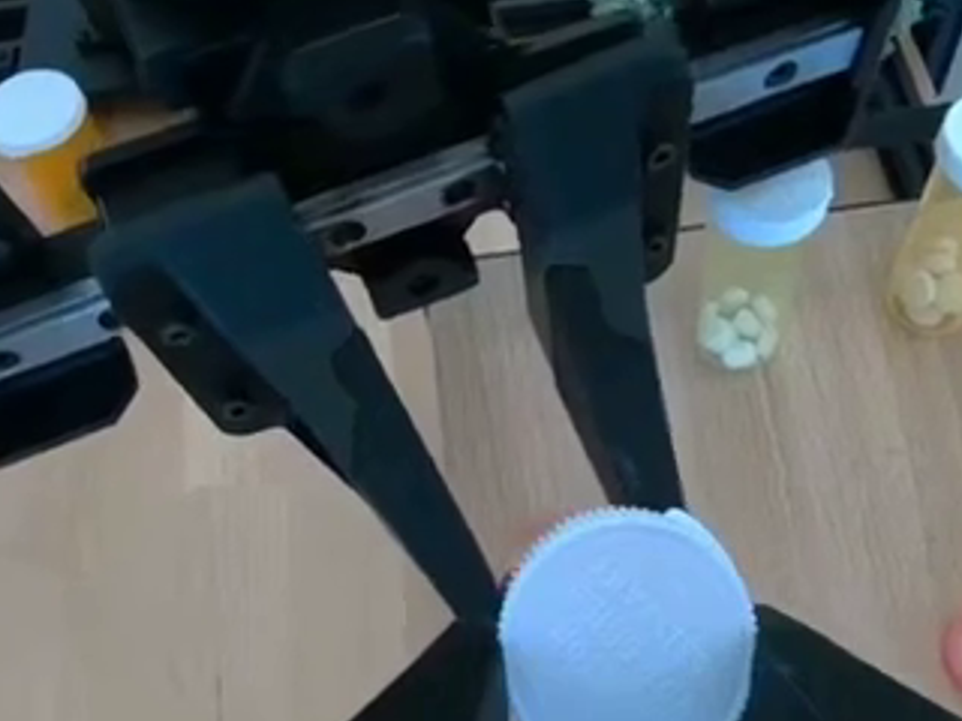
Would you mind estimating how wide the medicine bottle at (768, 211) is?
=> 0.022 m.
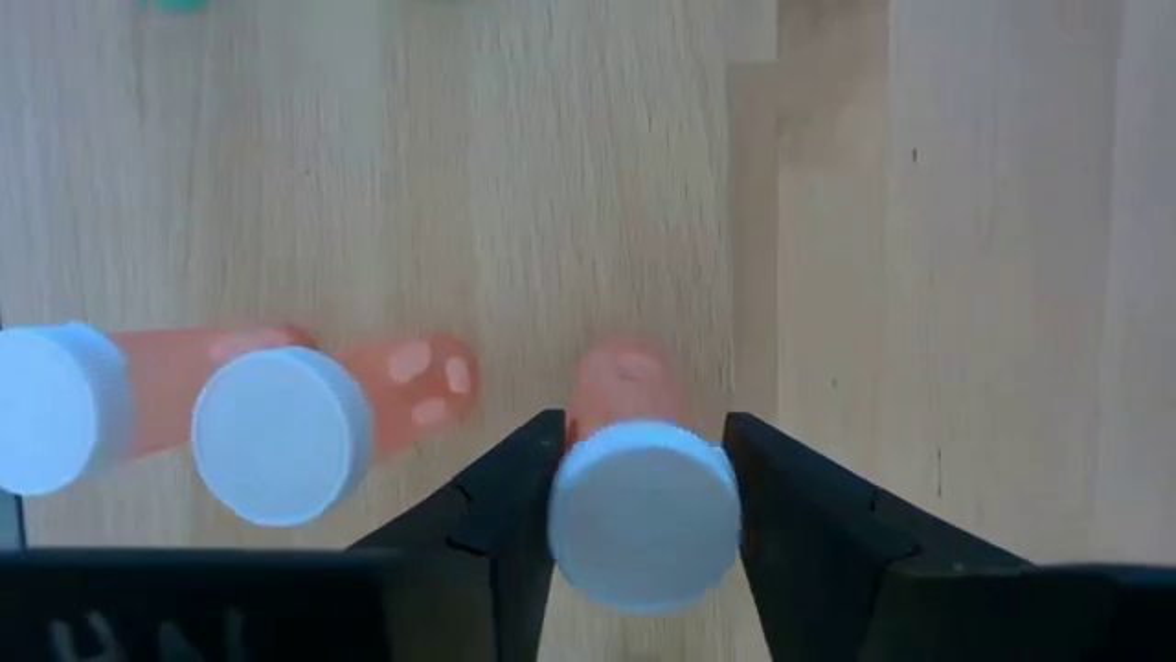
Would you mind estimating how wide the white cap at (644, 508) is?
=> 0.025 m.
